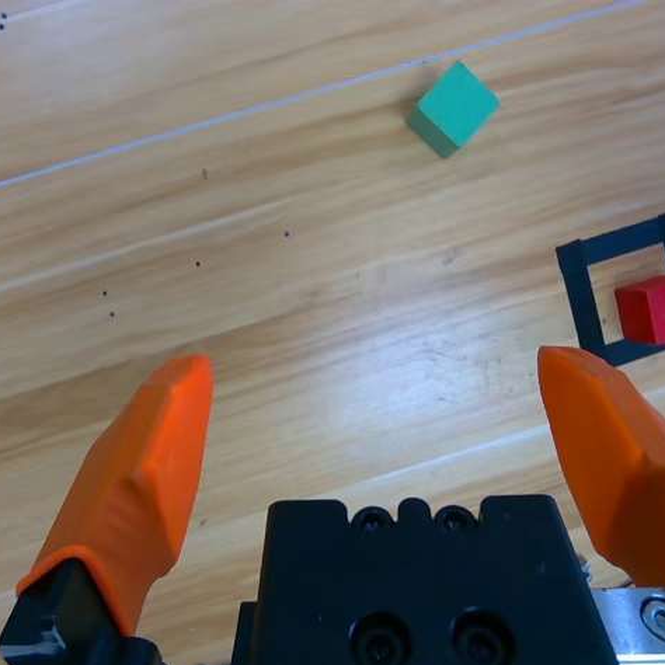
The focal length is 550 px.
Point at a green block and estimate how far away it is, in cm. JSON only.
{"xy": [460, 101], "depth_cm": 35.3}
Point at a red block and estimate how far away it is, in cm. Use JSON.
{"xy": [662, 307], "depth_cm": 37.8}
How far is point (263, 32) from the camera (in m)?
0.38
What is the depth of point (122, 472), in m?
0.09
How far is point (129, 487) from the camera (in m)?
0.09
